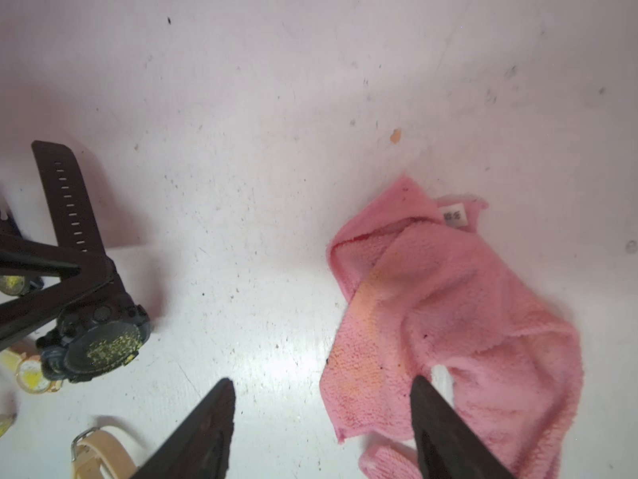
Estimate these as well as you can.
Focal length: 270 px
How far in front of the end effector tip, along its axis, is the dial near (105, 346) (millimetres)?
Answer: ~58 millimetres
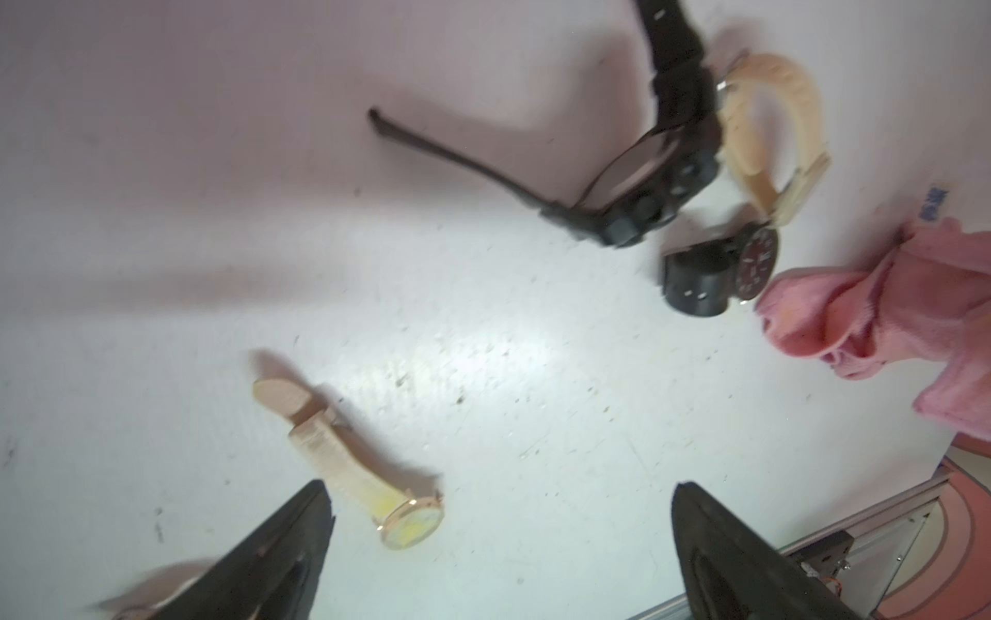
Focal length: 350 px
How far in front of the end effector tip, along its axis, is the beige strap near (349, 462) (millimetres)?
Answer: ~50 millimetres
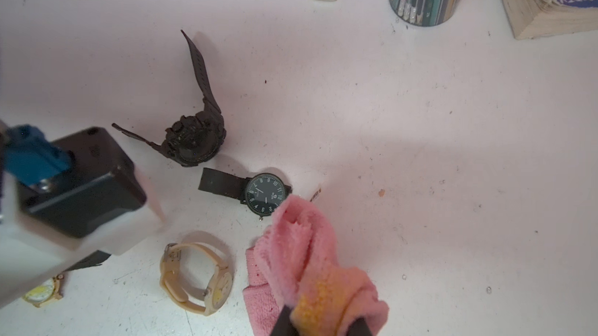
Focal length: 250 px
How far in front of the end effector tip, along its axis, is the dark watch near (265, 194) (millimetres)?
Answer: ~145 millimetres
